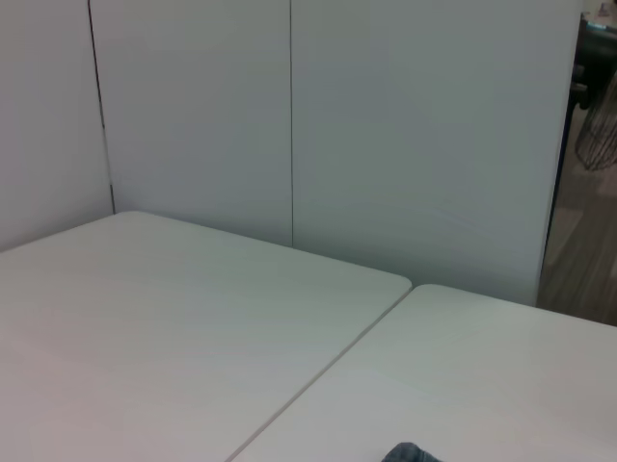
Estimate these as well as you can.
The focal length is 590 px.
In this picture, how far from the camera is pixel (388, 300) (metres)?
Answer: 0.777
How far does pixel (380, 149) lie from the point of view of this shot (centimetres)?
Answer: 85.2
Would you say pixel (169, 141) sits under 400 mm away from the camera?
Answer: No.
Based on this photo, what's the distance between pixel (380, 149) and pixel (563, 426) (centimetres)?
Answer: 44.9
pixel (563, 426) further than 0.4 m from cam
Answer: Yes.
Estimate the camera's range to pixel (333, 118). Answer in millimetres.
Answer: 871
